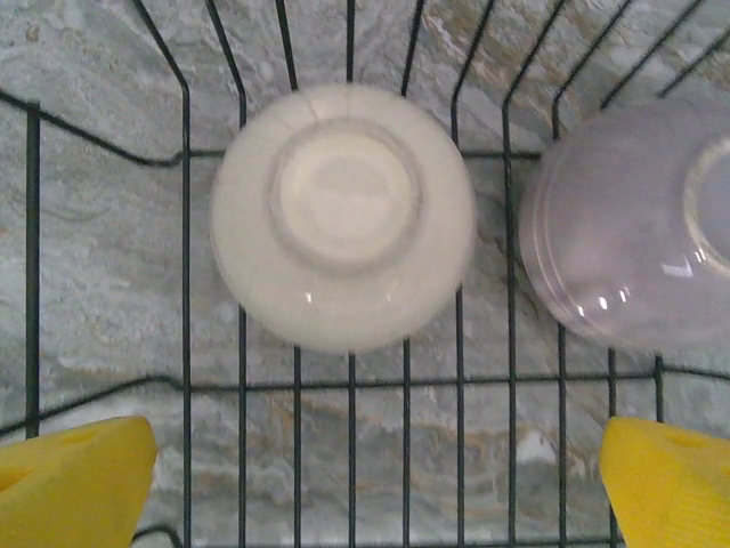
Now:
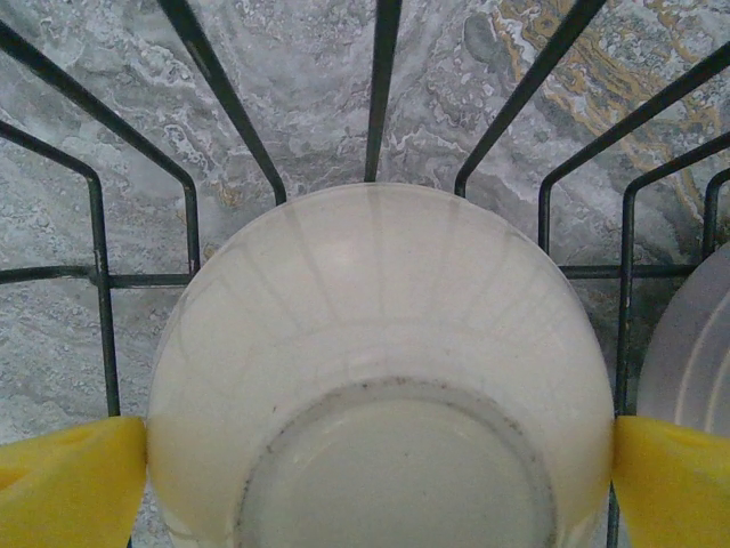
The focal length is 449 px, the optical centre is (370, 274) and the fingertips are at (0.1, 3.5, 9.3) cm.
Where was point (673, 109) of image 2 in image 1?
[538, 70]
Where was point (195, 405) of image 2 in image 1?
[249, 145]
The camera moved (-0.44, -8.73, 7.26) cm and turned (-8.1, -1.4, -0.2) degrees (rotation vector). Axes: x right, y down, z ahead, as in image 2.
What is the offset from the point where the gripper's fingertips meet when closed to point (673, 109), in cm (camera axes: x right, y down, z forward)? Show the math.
Match in image 1: (538, 70)
Lens distortion: small
Corrected for the turn = (538, 70) rotated by (8.1, 1.4, 0.2) degrees = (566, -14)
Shift in y = -14 − 109 = -123 px
Pixels from centre = -14 − 274 = -288 px
Depth = (focal length × move down − pixels from centre × move ahead) / shift = (449 × (-8.73) − (-288) × 7.26) / (-123) = (-3919.77 − (-2090.88)) / (-123) = -1828.89 / (-123) = 14.9 cm
Right of the camera ≈ 10.2 cm
Down from the camera ≈ -5.6 cm
From the fingertips = (right, down, depth) − fingertips = (10.2, -5.6, 14.9) − (0.1, 3.5, 9.3) = (10.1, -9.1, 5.6) cm
Between the fingers? no
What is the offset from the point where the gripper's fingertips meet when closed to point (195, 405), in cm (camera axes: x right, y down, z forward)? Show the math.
Match in image 1: (249, 145)
Lens distortion: small
Corrected for the turn = (249, 145) rotated by (8.1, 1.4, 0.2) degrees = (255, 74)
Shift in y = 74 − 405 = -331 px
Pixels from centre = 74 − 274 = -200 px
Depth = (focal length × move down − pixels from centre × move ahead) / shift = (449 × (-8.73) − (-200) × 7.26) / (-331) = (-3919.77 − (-1452)) / (-331) = -2467.77 / (-331) = 7.5 cm
Right of the camera = (x − centre x) × depth / focal length = (195 − 370) × 7.5 / 449 = -2.9 cm
Down from the camera = (y − centre y) × depth / focal length = (405 − 274) × 7.5 / 449 = 2.2 cm
From the fingertips = (right, down, depth) − fingertips = (-2.9, 2.2, 7.5) − (0.1, 3.5, 9.3) = (-3.0, -1.3, -1.8) cm
Between the fingers? no
